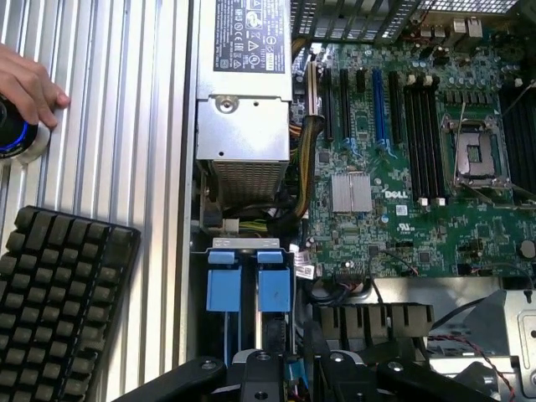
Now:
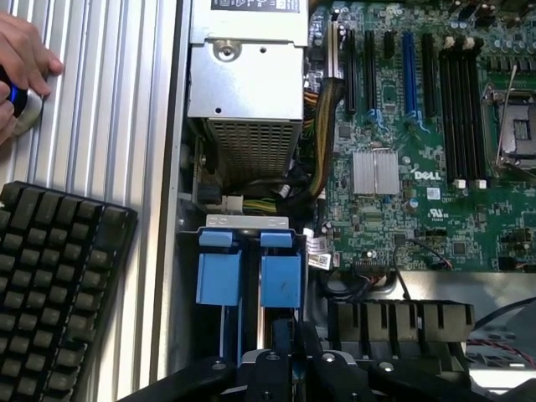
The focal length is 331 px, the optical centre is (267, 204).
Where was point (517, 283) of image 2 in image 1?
[474, 286]
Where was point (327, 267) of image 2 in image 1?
[311, 277]
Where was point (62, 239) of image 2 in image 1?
[73, 258]
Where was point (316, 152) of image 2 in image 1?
[299, 179]
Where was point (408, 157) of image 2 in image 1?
[379, 179]
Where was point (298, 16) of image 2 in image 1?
[284, 76]
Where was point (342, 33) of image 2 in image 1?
[320, 71]
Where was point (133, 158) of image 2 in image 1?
[135, 182]
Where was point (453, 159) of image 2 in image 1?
[417, 180]
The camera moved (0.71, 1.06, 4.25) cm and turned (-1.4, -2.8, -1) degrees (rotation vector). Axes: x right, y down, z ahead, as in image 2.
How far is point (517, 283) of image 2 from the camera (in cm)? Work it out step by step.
Same point in image 1: (474, 286)
Lens distortion: small
Without the rotation = (474, 286) rotated by (1.4, 2.8, 1) degrees = (494, 284)
Parallax in x = 494 - 517 = -23 px
Pixels from centre = 494 - 267 = 227 px
Depth = (focal length × move right - pixels from centre × move ahead) / parallax = (331 × 0.71 - 227 × 4.25) / (-23) = (235.01 - 964.75) / (-23) = -729.74 / (-23) = 31.7 cm
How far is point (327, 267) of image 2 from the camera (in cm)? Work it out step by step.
Same point in image 1: (311, 277)
Lens distortion: small
Without the rotation = (311, 277) rotated by (1.4, 2.8, 1) degrees = (326, 270)
Parallax in y = 270 - 267 = 3 px, too small to triangulate
Estimated depth ≈ 25.0 cm
